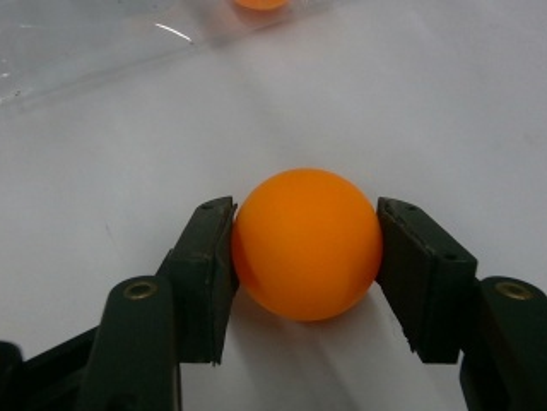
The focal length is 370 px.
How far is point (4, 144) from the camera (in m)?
0.125
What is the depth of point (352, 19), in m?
0.167
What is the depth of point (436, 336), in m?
0.071
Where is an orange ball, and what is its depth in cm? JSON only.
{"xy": [306, 242], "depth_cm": 7.2}
